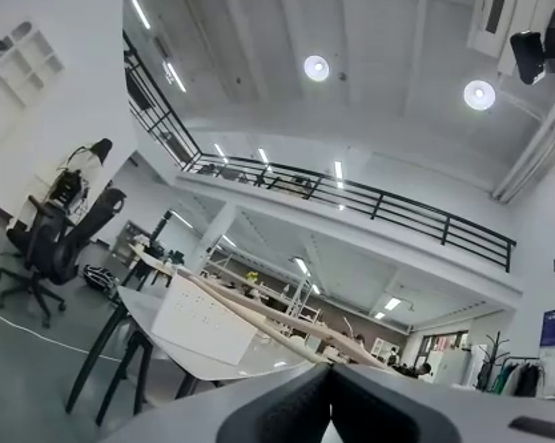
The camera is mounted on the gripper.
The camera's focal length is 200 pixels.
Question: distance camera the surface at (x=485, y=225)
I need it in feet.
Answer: 8.7 ft

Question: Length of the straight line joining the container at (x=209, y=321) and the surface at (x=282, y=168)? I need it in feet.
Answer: 14.1 ft

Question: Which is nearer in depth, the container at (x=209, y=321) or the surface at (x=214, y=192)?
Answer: the container at (x=209, y=321)

